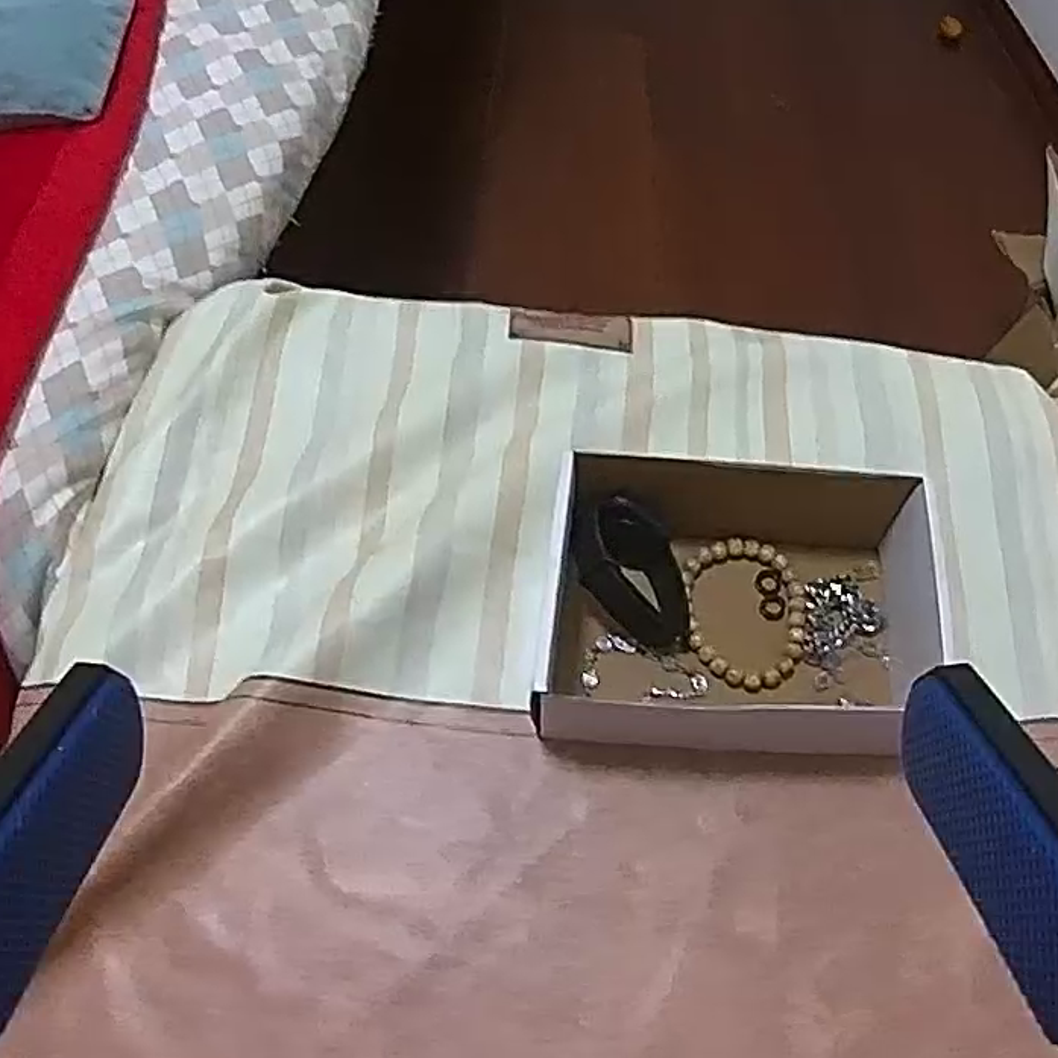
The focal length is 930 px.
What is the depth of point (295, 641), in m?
0.428
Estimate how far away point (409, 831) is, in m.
0.389
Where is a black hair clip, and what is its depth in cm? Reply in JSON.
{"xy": [615, 536], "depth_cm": 45.5}
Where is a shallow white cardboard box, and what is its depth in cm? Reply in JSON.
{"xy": [708, 495], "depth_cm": 44.2}
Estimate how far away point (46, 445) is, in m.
0.484
